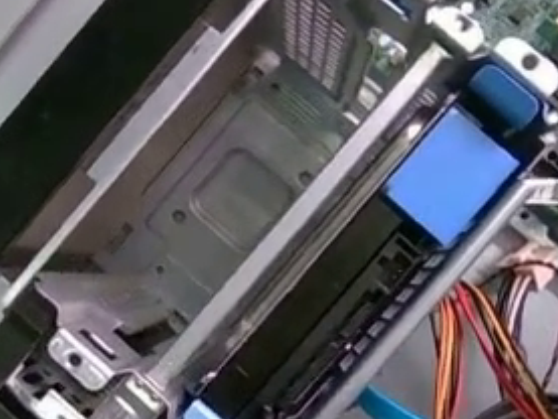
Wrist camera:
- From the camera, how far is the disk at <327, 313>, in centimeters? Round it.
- About 19 cm from the camera.
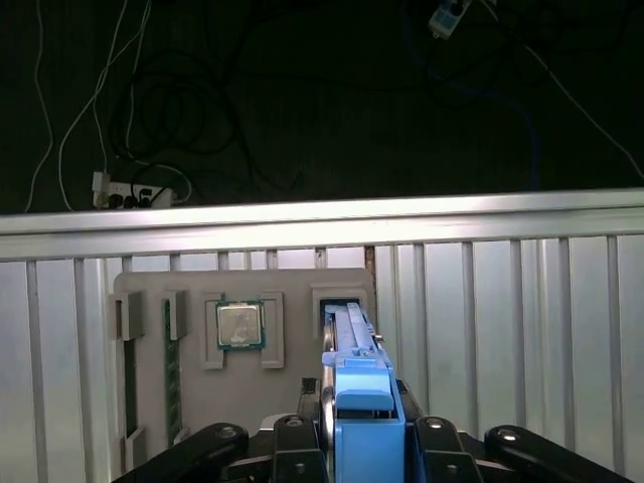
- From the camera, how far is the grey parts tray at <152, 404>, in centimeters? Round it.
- About 32 cm from the camera.
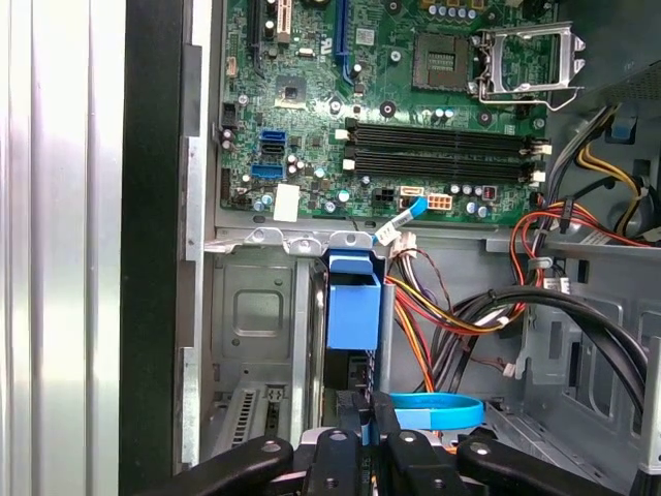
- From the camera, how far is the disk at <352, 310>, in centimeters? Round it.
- About 17 cm from the camera.
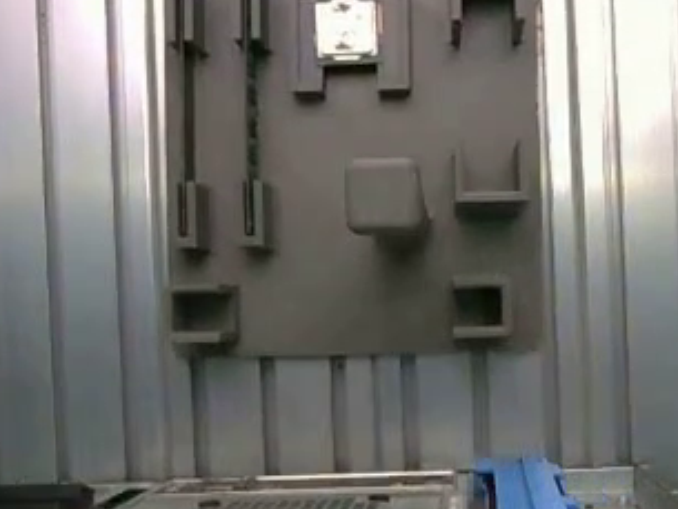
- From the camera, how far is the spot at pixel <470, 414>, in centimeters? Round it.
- About 49 cm from the camera.
